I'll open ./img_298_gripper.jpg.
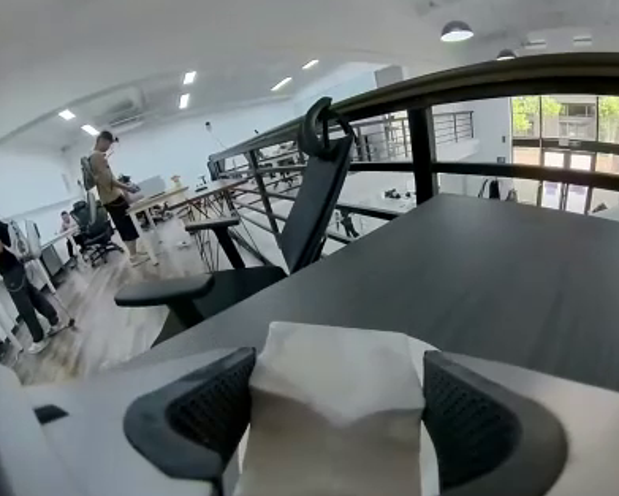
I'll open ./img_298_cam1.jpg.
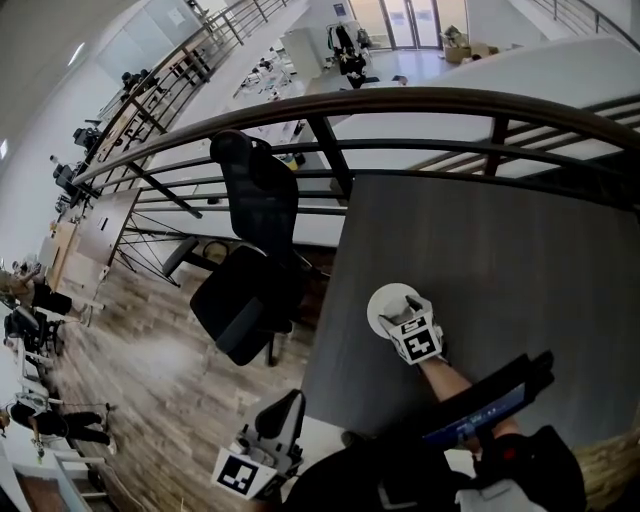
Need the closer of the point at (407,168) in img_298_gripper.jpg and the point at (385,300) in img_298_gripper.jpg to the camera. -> point at (385,300) in img_298_gripper.jpg
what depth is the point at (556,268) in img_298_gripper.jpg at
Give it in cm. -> 19.6
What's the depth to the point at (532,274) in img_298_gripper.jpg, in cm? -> 20.4
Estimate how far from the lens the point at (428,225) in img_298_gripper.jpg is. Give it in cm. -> 36.5
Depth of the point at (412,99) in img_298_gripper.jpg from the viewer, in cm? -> 50.8
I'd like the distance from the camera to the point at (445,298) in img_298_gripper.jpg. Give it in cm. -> 22.1
